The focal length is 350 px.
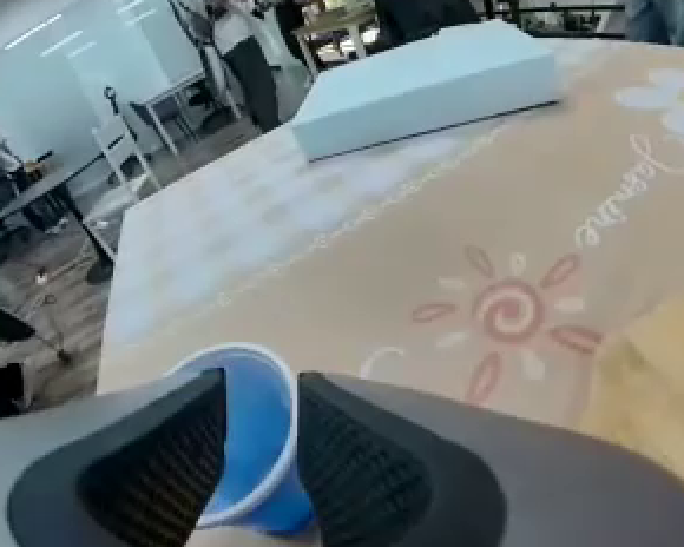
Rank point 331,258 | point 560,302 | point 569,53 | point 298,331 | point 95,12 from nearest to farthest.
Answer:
1. point 560,302
2. point 298,331
3. point 331,258
4. point 569,53
5. point 95,12

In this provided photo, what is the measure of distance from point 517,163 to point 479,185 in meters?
0.046

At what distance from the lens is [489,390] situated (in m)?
0.186

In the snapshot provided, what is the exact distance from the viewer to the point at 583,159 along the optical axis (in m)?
0.286

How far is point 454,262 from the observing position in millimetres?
257

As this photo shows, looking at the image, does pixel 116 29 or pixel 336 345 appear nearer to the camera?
pixel 336 345

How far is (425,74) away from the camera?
0.393m

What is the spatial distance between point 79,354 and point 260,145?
1.823 meters

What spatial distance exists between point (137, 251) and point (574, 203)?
18.86 inches

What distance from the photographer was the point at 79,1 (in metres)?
3.003

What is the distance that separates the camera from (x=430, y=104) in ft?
1.257

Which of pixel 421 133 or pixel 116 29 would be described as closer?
pixel 421 133

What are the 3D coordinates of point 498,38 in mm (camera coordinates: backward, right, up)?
(-408, 225, 297)

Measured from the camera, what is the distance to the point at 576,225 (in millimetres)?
243

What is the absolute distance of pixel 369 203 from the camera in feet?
1.132

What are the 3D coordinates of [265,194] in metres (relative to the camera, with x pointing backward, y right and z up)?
(-0.431, -0.094, 0.098)

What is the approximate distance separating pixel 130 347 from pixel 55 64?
5.502 m

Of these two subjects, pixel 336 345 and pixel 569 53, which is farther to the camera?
pixel 569 53

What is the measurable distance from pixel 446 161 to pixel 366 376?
0.788 feet

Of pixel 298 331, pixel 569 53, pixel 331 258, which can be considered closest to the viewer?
pixel 298 331

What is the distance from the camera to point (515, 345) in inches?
7.84

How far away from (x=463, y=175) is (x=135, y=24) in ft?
17.948

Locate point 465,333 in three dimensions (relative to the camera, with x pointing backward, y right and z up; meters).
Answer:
(-0.215, 0.072, -0.036)
